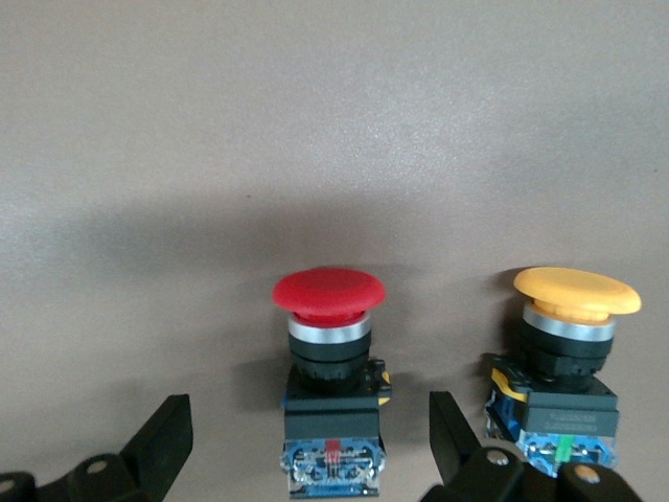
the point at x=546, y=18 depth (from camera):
139 millimeters.
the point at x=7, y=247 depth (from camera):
148 millimeters.
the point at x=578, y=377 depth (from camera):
134 millimeters.
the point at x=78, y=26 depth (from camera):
137 millimeters.
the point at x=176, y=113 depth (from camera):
142 millimeters.
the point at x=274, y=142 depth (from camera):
144 millimeters.
